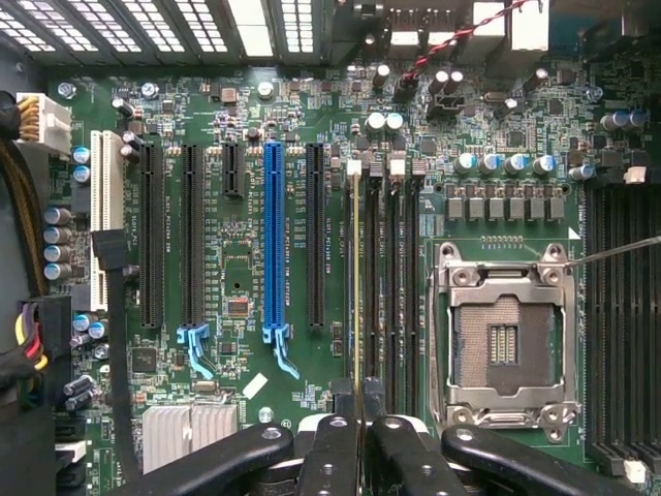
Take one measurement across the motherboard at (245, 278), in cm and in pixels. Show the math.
Actual size ≈ 27.5 cm
Opposite edges: (52, 283), (585, 271)
Size in the image = √((585 - 52)² + (283 - 271)²) = 533 px
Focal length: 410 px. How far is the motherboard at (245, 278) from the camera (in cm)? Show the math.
Distance from the camera = focal length × actual size / size in the image = 410 × 27.5 / 533 = 21.2 cm
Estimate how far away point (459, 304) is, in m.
0.204
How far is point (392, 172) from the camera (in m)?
0.190
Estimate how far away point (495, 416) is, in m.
0.205
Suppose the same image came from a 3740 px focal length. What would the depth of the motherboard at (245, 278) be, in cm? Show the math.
Distance from the camera = focal length × actual size / size in the image = 3740 × 27.5 / 533 = 193.0 cm
